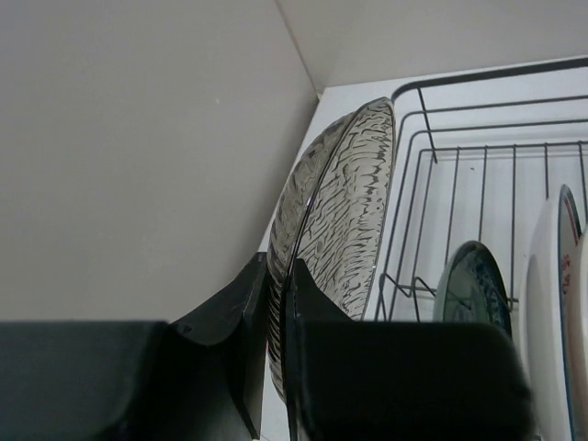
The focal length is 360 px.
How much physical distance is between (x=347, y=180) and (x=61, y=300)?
0.923 ft

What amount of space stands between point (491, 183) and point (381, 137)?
31.6 centimetres

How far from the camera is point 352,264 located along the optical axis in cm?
18.5

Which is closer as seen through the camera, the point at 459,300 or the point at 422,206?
the point at 459,300

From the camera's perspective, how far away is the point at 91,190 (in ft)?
1.067

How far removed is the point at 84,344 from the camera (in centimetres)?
3.3

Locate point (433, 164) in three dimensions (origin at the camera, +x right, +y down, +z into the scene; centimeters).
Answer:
(18.3, -7.7, 47.2)

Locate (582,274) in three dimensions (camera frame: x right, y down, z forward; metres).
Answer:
(0.148, 0.026, 0.184)

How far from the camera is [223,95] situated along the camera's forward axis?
46.3cm

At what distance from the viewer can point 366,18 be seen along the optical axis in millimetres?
518

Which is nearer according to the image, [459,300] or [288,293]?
[288,293]

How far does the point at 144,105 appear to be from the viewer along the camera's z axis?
0.366 metres

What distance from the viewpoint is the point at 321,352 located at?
32mm

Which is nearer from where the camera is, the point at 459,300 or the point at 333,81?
the point at 459,300

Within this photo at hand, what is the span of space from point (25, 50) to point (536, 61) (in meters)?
0.590

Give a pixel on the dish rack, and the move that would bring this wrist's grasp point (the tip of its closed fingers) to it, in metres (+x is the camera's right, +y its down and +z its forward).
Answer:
(432, 183), offset (0.182, -0.068, 0.309)

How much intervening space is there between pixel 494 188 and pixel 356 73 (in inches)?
12.27

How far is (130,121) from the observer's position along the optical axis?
0.354 m
